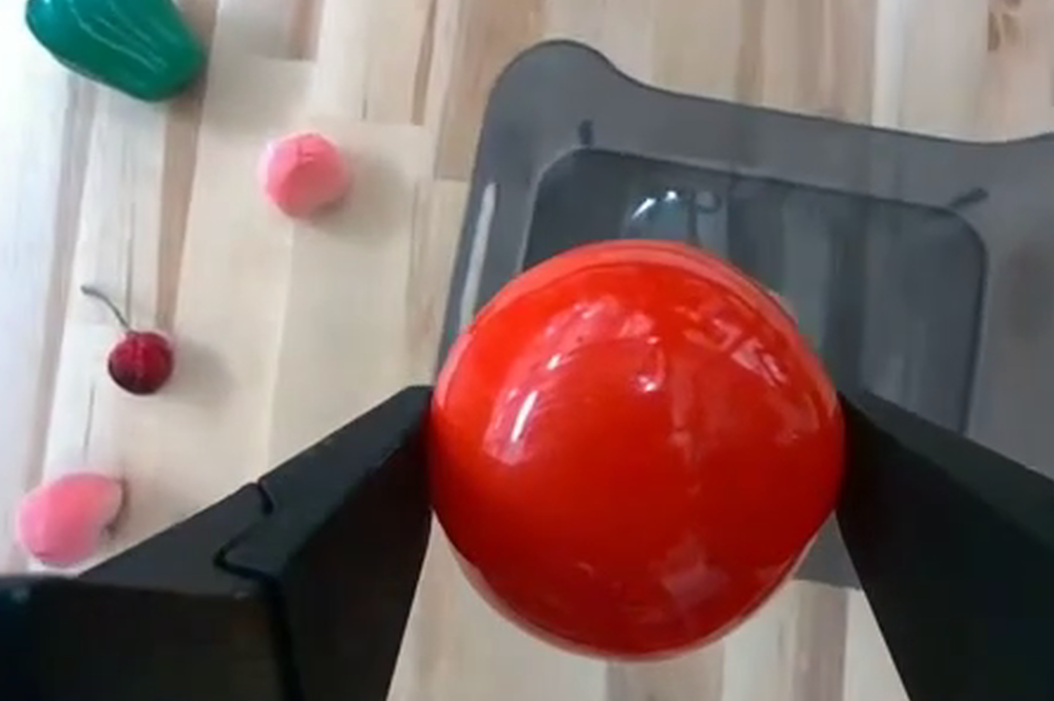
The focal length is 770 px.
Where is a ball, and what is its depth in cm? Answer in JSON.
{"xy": [638, 448], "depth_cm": 8.7}
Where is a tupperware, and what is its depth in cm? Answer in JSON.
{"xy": [808, 216], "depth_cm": 29.9}
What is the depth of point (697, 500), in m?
0.088
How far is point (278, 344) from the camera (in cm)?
29.8
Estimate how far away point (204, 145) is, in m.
0.306
